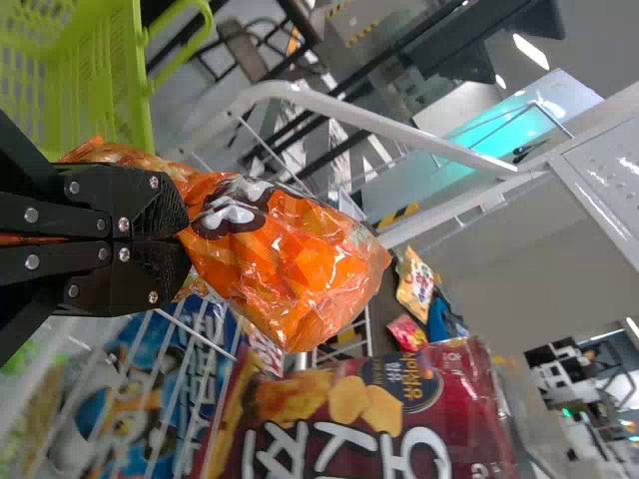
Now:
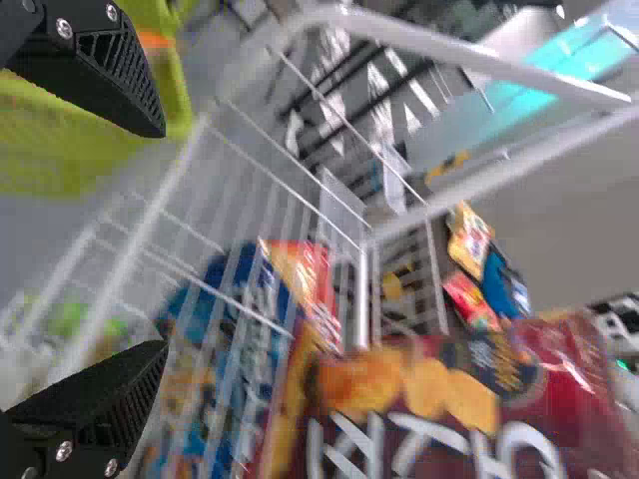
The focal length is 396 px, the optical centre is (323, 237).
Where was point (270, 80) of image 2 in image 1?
[234, 127]
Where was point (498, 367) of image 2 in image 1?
[406, 382]
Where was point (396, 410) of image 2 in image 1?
[320, 419]
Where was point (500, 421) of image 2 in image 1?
[403, 425]
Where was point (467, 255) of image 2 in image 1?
[414, 300]
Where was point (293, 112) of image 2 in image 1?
[255, 159]
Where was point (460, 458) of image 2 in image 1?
[370, 457]
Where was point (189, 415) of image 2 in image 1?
[134, 437]
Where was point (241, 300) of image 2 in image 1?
[192, 328]
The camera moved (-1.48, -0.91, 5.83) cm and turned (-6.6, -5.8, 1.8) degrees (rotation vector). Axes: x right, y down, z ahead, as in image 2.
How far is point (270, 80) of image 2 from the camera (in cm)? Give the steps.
Match in image 1: (234, 127)
Lens distortion: small
With the camera's turn undone = (234, 127) rotated by (6.6, 5.8, -1.8) degrees = (269, 81)
Shift in x = 269 - 270 = -1 px, too small to triangulate
Depth ~ 244.3 cm
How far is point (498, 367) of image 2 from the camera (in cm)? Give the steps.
Match in image 1: (406, 382)
Lens distortion: small
With the camera's turn undone = (406, 382) rotated by (6.6, 5.8, -1.8) degrees = (449, 332)
Shift in x = 449 - 498 = -49 px
Pixels from centre = 449 - 323 = 126 px
Depth = (focal length * move right - pixels from centre * move ahead) / shift = (396 * (-1.48) - 126 * 5.83) / (-49) = (-586.08 - 734.58) / (-49) = -1320.66 / (-49) = 27.0 cm
